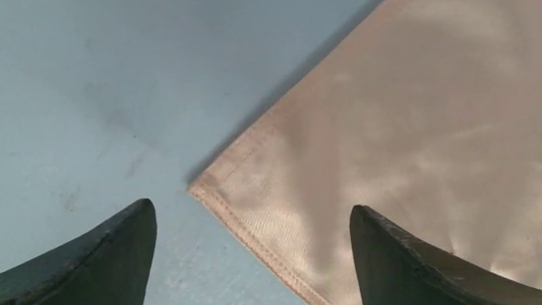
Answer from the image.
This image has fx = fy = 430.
Operator: Moving forward 10cm along where it's aimed, does the hand stay short of the cloth located at (479,120)? (Y/N)
Robot: N
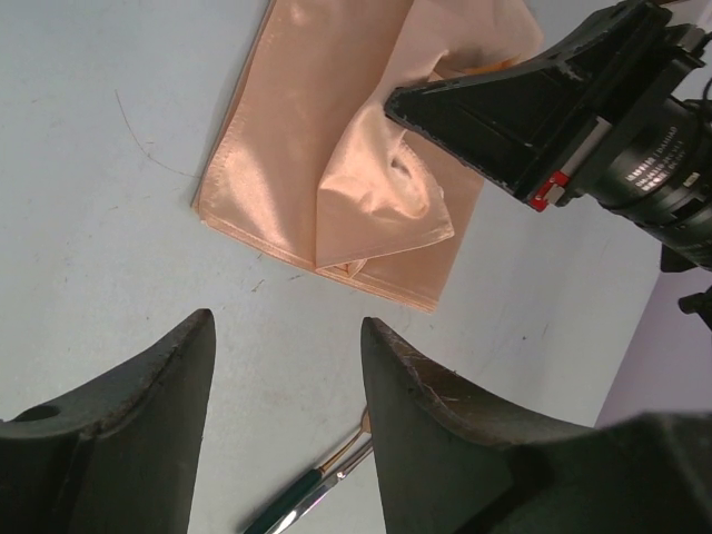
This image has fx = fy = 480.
Operator: Moving forward 9cm along where it's aimed, does the hand stay short of the cloth located at (332,189)? (Y/N)
Robot: Y
